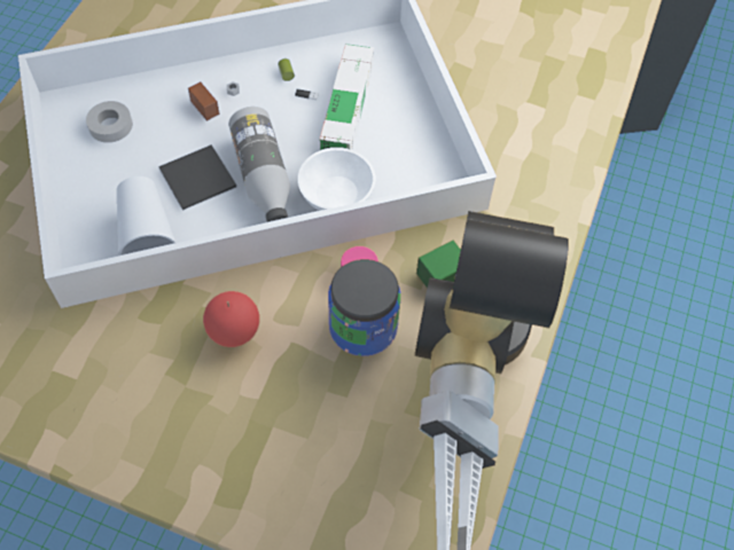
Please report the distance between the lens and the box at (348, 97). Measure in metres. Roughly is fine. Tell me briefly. The box at (348, 97) sits 1.3 m from the camera.
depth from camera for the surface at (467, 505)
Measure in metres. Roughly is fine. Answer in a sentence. The range from the camera to the surface at (467, 505) is 0.9 m.
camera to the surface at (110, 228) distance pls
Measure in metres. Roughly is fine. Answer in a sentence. The surface at (110, 228) has a depth from the camera of 1.2 m.
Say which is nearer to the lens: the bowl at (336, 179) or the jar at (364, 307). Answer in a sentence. Between the bowl at (336, 179) and the jar at (364, 307), the one more in the foreground is the jar.
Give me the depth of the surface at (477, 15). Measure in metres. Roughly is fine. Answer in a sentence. The distance between the lens and the surface at (477, 15) is 1.5 m.
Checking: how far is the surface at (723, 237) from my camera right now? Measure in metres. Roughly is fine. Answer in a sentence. Relative to the camera, the surface at (723, 237) sits at a depth of 2.2 m.
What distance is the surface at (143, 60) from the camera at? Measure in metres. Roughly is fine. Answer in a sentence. From where the picture was taken, the surface at (143, 60) is about 1.4 m away.
